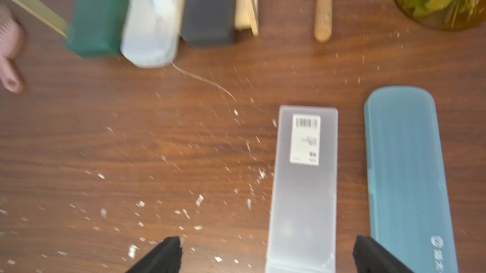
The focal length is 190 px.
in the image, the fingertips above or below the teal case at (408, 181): below
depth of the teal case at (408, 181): 0.21 meters
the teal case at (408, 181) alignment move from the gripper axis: right: 0.16 meters; down: 0.04 meters
